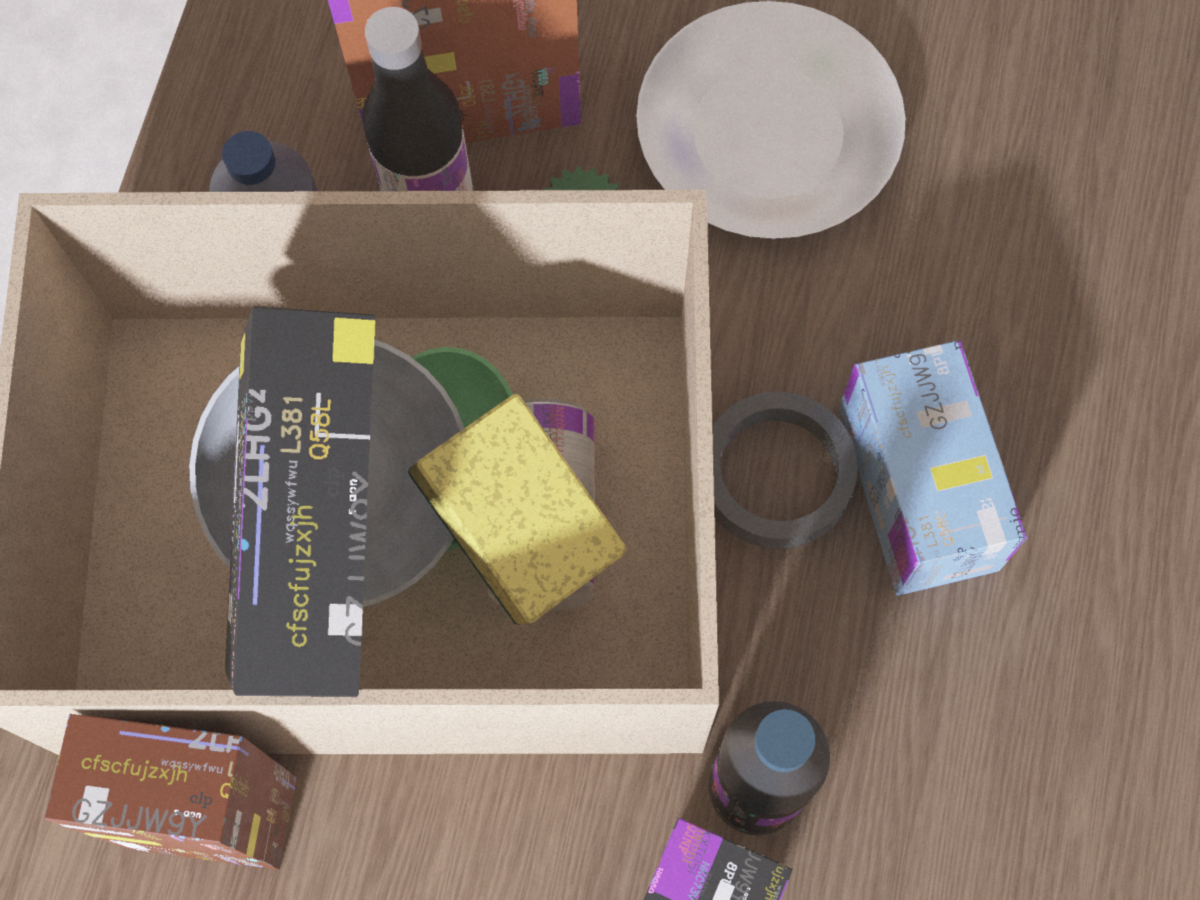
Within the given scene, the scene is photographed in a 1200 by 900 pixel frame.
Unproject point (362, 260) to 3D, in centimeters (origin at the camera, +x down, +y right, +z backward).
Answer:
(-11.8, -14.8, -104.7)

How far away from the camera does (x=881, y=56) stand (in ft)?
3.841

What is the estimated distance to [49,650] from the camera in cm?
100.4

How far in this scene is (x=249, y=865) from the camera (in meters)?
1.018

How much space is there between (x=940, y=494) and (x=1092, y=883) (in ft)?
0.828

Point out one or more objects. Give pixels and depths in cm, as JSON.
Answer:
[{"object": "box", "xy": [930, 468], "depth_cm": 101.5}]

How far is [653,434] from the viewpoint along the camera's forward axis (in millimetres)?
1105

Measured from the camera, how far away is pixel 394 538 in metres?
1.035

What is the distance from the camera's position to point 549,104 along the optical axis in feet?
3.770

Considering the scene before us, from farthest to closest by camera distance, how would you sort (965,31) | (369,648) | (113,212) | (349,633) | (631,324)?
(965,31) → (631,324) → (369,648) → (113,212) → (349,633)

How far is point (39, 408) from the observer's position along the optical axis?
3.242 ft

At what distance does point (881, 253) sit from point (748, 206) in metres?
0.096

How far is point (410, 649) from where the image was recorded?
1060 millimetres

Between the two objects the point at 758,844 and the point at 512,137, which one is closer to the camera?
the point at 758,844

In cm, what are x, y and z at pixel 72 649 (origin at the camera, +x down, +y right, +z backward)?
(12.4, -32.9, -104.7)

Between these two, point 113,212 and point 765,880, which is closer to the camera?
point 765,880

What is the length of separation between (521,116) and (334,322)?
0.356m

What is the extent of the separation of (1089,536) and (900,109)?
318 mm
